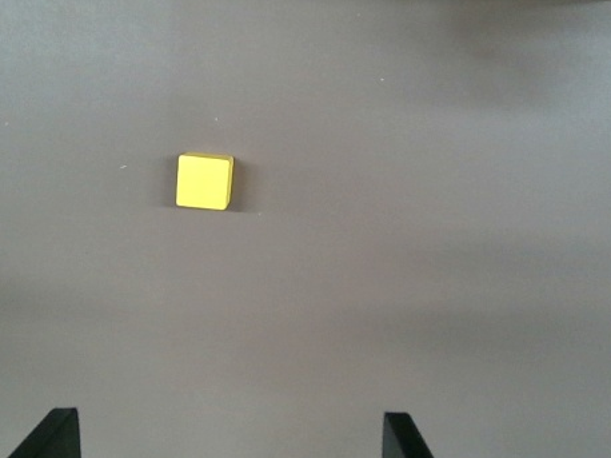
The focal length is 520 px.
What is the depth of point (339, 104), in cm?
53.0
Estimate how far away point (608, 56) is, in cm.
51.2
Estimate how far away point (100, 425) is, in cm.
62.8
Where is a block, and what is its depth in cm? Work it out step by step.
Position in the image: (203, 180)
Edges: (202, 209), (206, 153)
Apparent size = √((206 − 202)² + (209 − 153)²) = 56 px
Real size ≈ 5.4 cm
Depth = focal length × real size / apparent size = 520 × 5.4 / 56 = 50.1 cm
